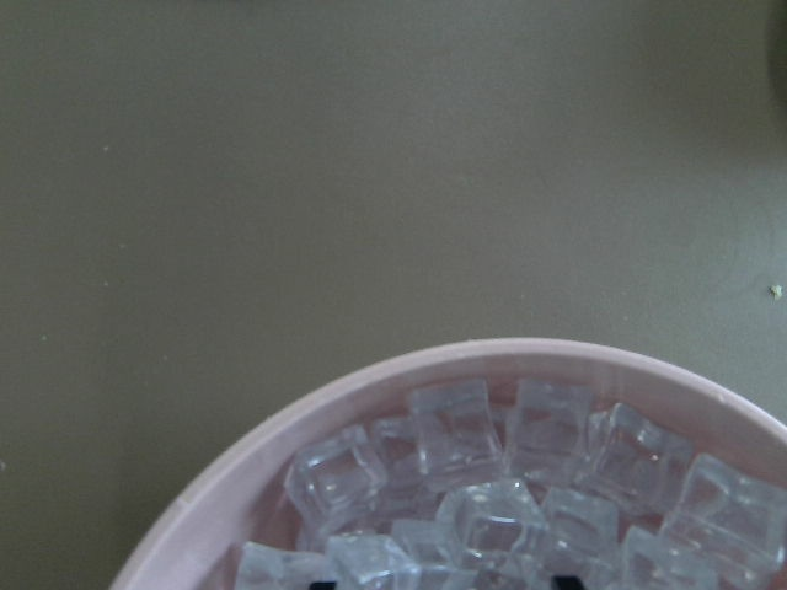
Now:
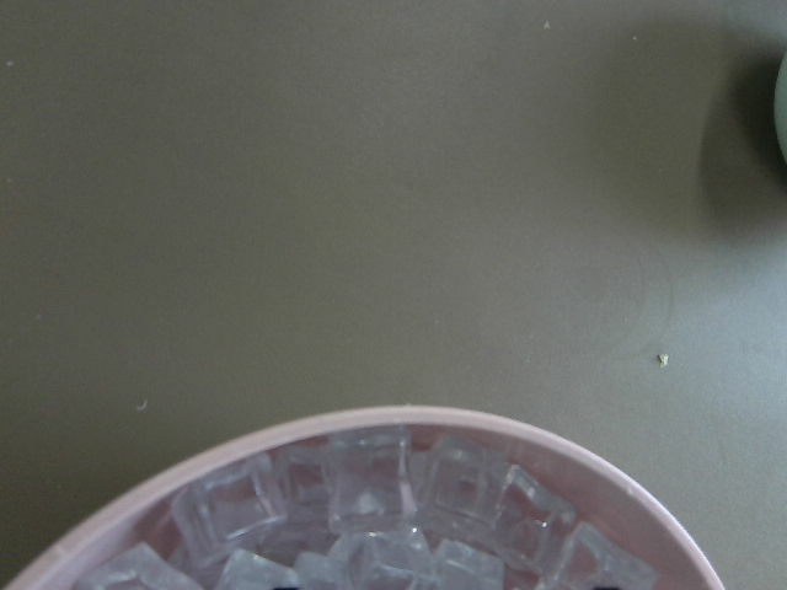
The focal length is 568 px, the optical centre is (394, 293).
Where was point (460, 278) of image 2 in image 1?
[538, 250]
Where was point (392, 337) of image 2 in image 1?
[482, 319]
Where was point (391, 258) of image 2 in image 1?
[465, 245]
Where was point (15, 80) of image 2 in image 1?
[112, 161]
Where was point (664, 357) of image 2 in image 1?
[777, 288]
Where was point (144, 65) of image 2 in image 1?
[212, 123]
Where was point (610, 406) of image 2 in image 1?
[727, 349]
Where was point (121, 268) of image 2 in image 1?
[225, 302]
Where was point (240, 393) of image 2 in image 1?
hidden
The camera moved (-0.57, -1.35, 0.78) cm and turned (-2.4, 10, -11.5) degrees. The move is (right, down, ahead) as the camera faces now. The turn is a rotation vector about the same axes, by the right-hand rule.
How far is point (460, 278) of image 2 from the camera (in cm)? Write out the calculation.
Match in image 1: (538, 250)
Lens distortion: small
Corrected for the turn = (538, 250) rotated by (2.4, -10, 11.5) degrees = (445, 247)
Parallax in y = 247 - 278 = -31 px
Pixels from centre = 247 - 293 = -46 px
Depth = (focal length * move down - pixels from centre * move ahead) / parallax = (568 * (-1.35) - (-46) * 0.78) / (-31) = (-766.8 - (-35.88)) / (-31) = -730.92 / (-31) = 23.6 cm
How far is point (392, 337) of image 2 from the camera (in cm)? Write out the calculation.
Match in image 1: (482, 319)
Lens distortion: small
Corrected for the turn = (482, 319) rotated by (2.4, -10, 11.5) degrees = (378, 302)
Parallax in y = 302 - 337 = -35 px
Pixels from centre = 302 - 293 = 9 px
Depth = (focal length * move down - pixels from centre * move ahead) / parallax = (568 * (-1.35) - 9 * 0.78) / (-35) = (-766.8 - 7.02) / (-35) = -773.82 / (-35) = 22.1 cm
